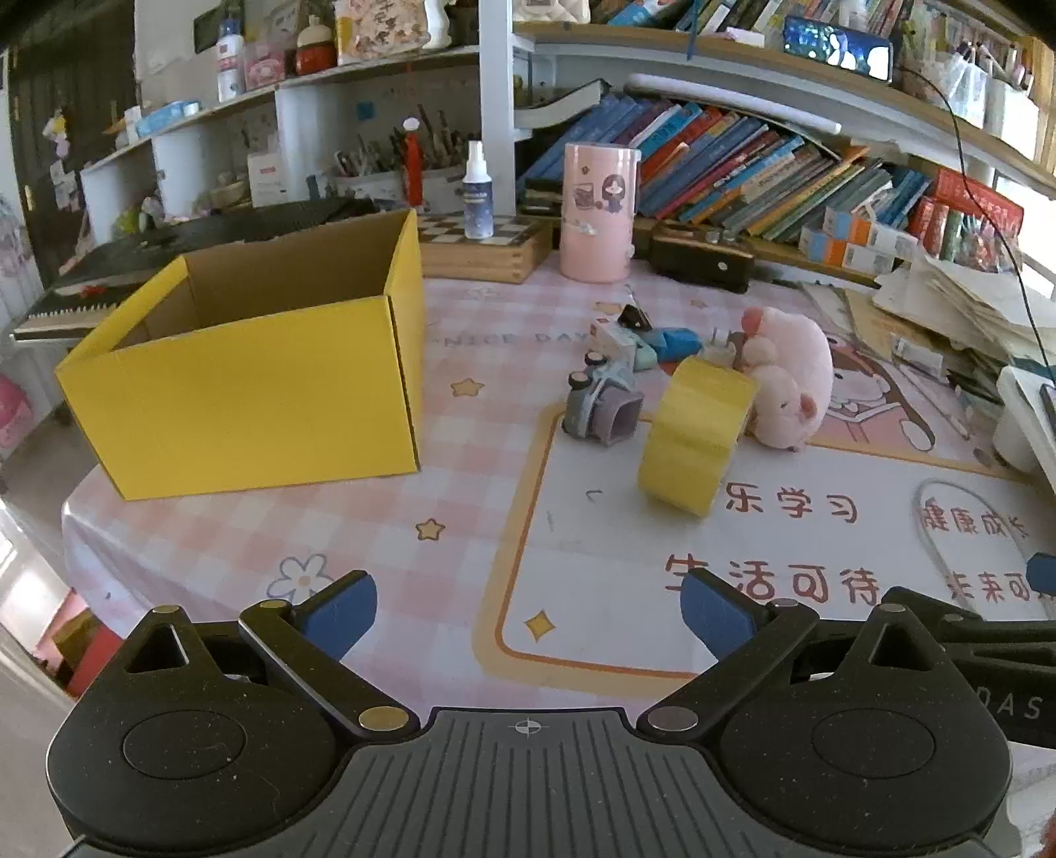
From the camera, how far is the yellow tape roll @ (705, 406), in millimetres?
I'd say 231mm.
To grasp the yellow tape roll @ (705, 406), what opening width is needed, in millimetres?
42mm
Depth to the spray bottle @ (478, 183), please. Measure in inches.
19.3in, roughly.
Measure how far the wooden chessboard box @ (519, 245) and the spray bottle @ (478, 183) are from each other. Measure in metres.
approx 0.088m
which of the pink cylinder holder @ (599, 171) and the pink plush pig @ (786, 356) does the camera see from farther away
The pink cylinder holder is farther.
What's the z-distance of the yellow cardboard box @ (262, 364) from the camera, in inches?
Roughly 9.0in from the viewpoint.
